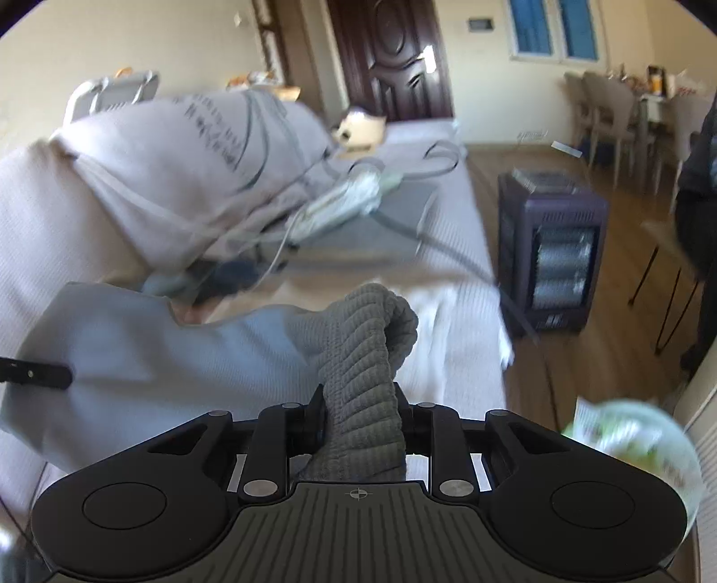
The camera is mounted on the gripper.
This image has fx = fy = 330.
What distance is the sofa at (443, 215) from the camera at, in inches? Around 24.6in.
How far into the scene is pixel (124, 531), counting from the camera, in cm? Approximately 3.8cm.
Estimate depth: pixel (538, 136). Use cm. The camera is 254.2cm from pixel (538, 136).
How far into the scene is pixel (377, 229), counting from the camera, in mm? 529mm or so.
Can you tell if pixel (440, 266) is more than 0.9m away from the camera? no
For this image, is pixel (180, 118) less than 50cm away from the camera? no
